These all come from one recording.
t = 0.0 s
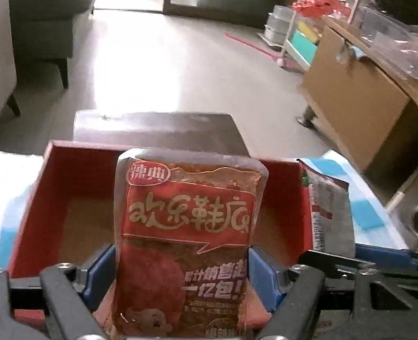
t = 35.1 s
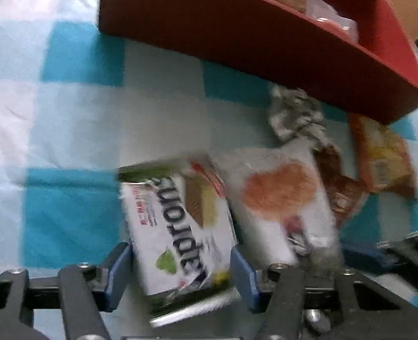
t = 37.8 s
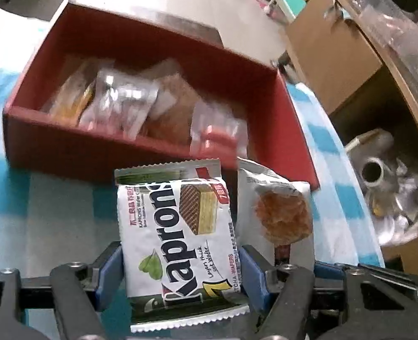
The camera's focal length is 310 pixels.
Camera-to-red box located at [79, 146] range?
approximately 21.3 cm
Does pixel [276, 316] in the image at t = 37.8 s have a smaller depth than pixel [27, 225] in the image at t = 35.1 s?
yes
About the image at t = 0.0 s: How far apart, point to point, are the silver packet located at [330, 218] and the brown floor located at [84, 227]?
approximately 23.6 cm
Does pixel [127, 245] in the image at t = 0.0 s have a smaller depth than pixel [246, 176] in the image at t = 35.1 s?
yes
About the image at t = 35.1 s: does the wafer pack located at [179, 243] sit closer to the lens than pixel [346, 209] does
yes
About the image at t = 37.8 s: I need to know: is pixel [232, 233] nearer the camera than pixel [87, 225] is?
yes
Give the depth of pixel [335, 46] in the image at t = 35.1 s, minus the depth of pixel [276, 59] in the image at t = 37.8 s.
-95.6 cm
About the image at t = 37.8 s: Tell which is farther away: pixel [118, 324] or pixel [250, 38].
pixel [250, 38]
